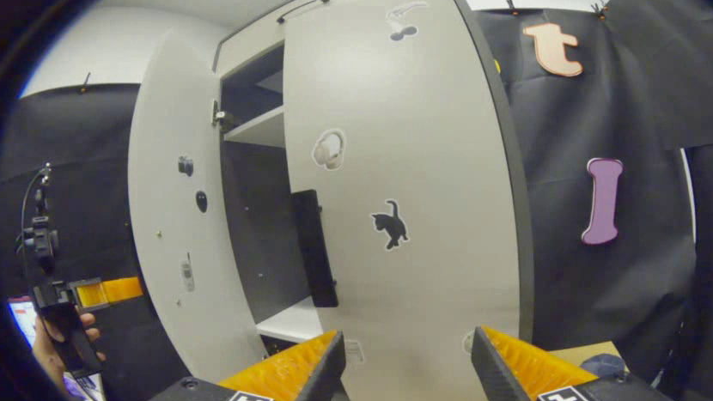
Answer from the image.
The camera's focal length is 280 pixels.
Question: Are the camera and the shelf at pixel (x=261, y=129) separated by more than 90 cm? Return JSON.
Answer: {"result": false}

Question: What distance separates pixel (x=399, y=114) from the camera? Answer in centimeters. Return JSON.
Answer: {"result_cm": 28.6}

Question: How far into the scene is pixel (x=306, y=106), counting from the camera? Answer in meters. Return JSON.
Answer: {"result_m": 0.329}

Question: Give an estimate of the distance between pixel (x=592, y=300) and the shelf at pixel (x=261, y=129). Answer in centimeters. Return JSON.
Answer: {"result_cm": 105.9}

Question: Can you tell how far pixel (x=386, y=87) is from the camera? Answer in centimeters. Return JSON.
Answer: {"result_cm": 29.1}

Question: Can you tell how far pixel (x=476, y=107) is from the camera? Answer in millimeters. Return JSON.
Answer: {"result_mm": 258}

